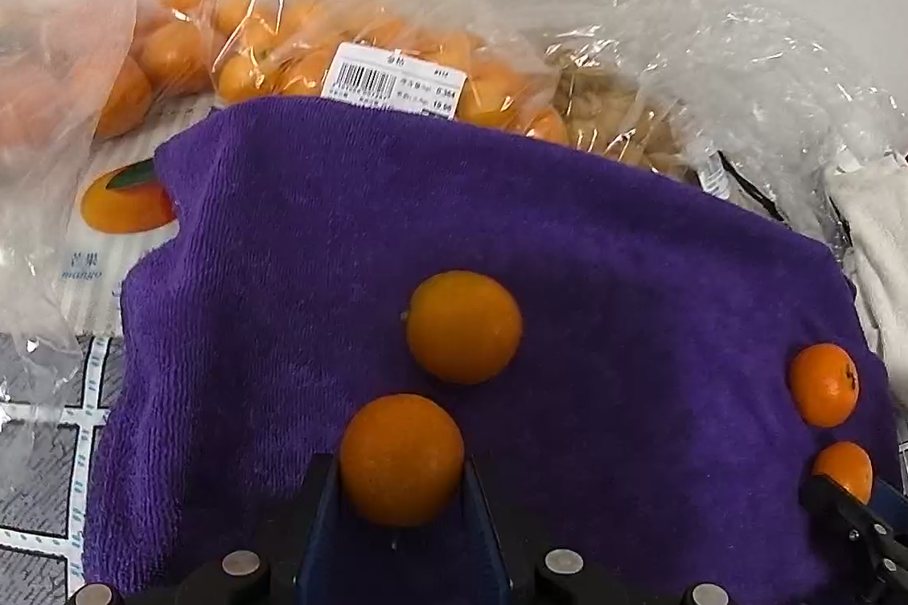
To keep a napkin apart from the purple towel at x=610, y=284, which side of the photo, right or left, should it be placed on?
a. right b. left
b. left
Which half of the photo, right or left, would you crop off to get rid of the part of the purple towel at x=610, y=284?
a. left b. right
b. right
